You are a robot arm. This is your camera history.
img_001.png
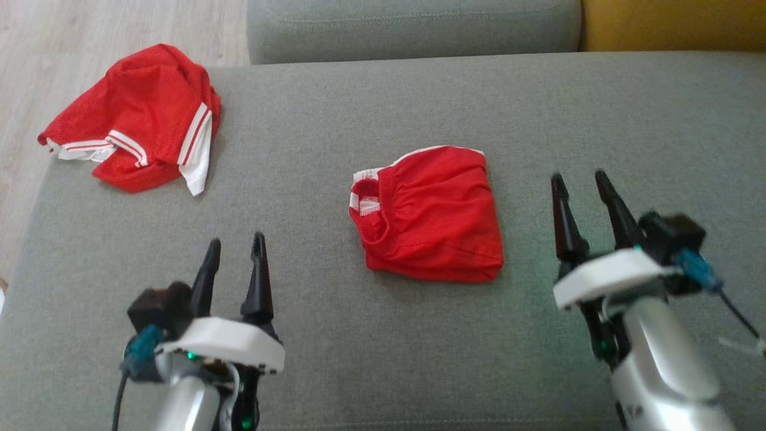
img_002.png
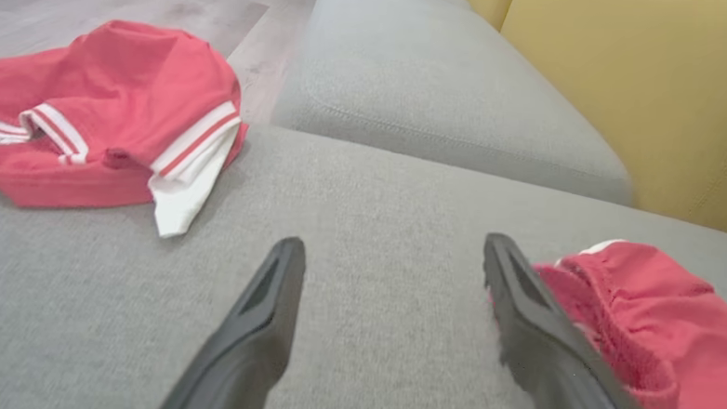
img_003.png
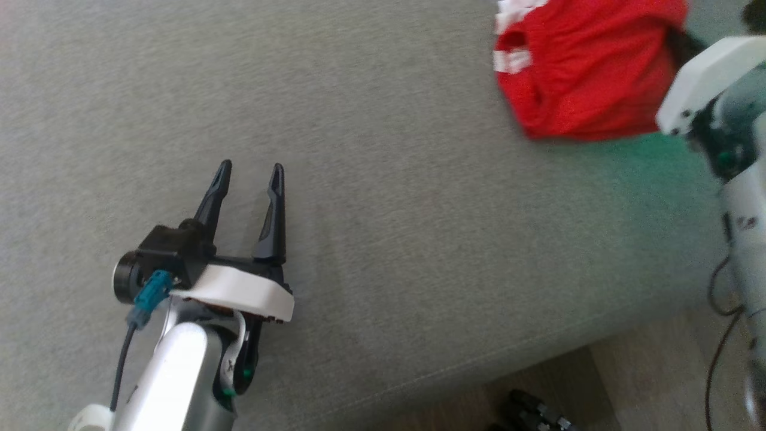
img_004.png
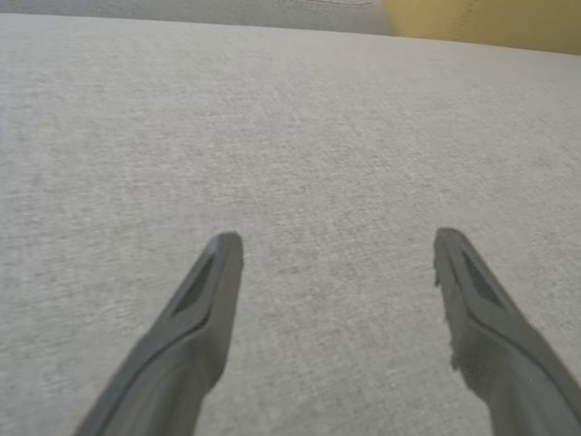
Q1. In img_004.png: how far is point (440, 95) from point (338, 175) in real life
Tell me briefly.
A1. Best guess: 0.125 metres.

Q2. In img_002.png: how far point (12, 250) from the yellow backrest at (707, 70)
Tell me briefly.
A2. I'd say 0.841 metres.

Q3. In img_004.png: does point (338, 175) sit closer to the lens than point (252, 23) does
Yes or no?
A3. Yes.

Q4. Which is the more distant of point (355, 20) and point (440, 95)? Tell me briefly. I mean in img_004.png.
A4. It would be point (355, 20).

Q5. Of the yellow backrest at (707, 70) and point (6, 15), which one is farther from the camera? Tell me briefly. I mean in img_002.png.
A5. My answer is point (6, 15).

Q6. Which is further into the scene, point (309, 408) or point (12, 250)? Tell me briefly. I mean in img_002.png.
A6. Point (12, 250), by depth.

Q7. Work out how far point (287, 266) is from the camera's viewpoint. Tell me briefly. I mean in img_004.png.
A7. 0.161 metres.

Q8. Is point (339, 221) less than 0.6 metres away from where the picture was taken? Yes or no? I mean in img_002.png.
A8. Yes.

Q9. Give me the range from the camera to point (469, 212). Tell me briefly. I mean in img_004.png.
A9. It's about 0.202 metres away.

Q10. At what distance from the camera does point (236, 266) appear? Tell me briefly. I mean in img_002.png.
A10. 0.263 metres from the camera.

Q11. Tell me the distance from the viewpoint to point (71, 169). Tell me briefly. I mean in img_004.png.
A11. The camera is 0.174 metres from point (71, 169).

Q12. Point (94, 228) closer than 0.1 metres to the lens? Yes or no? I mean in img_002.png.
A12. No.

